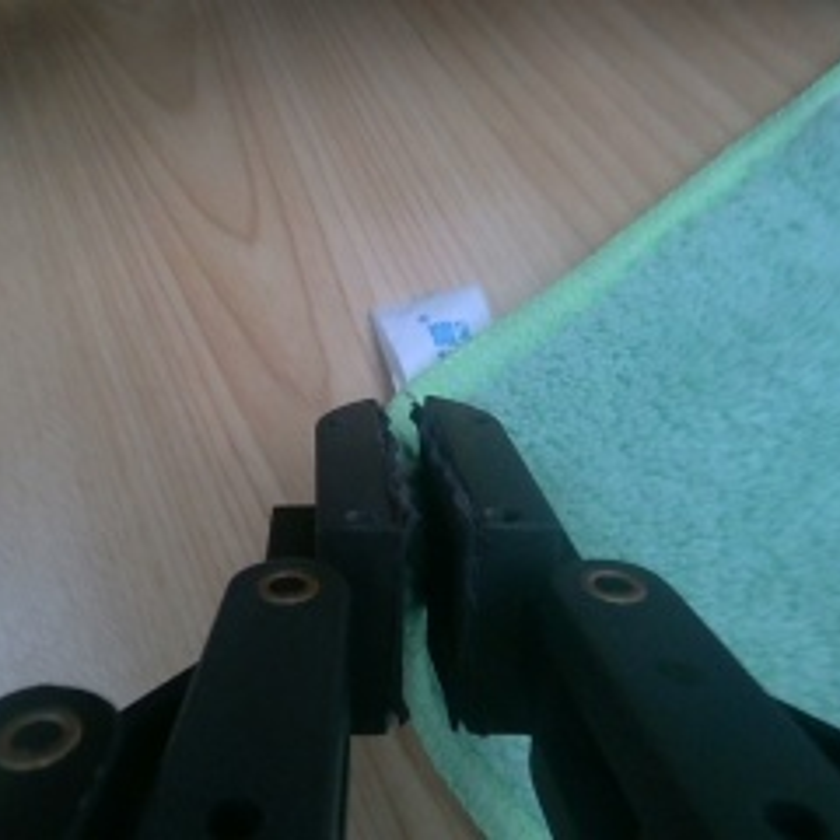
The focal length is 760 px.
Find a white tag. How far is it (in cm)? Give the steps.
Position in the image: (425, 327)
Endpoints: (381, 352), (489, 322)
Span in pixels = √((489 − 381)² + (352 − 322)²) = 112 px
Actual span ≈ 2.0 cm
Distance = focal length × actual span / span in pixels = 760 × 2.0 / 112 = 13.6 cm
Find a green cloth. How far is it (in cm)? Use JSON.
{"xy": [782, 393], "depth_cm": 11.3}
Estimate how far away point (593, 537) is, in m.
0.102
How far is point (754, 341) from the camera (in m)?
0.120
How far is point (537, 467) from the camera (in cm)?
11.0
